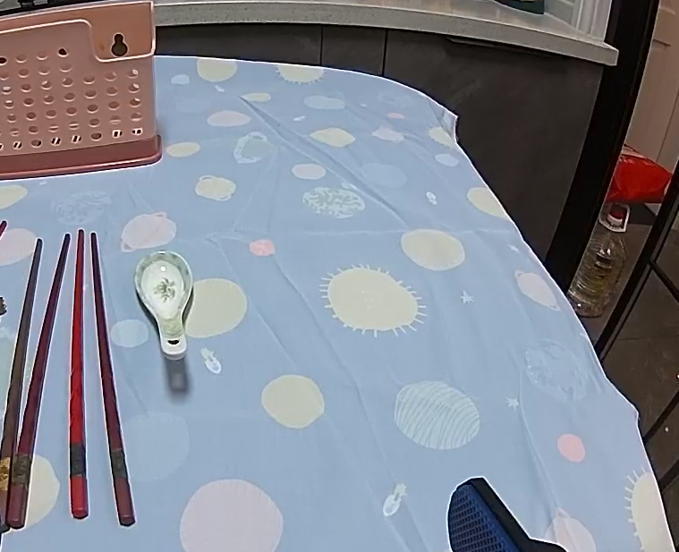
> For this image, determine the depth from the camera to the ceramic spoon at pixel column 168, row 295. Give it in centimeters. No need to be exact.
34 cm.
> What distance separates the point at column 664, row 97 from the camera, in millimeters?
2085 mm.
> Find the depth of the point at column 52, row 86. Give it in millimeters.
409 mm.
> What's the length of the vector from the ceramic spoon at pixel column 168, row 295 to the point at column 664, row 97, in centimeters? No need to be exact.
250 cm.
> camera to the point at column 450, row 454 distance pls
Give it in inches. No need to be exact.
11 in.
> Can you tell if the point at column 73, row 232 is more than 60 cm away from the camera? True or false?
False.
